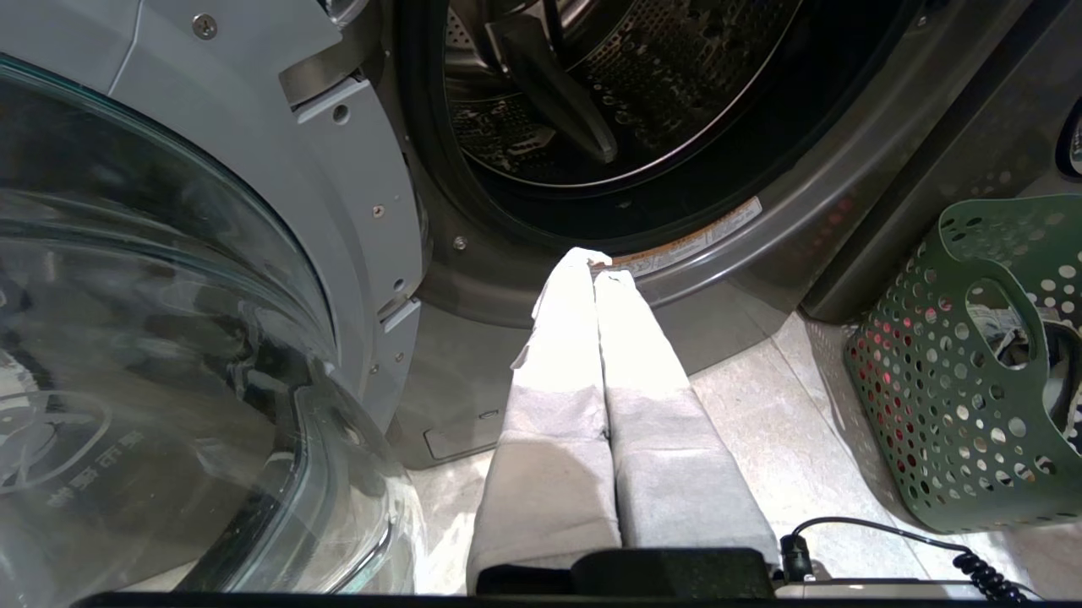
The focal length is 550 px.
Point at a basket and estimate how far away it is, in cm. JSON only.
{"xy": [978, 450], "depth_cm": 62.2}
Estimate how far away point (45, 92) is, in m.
0.174
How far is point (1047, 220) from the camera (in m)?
0.737
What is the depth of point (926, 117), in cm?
55.2
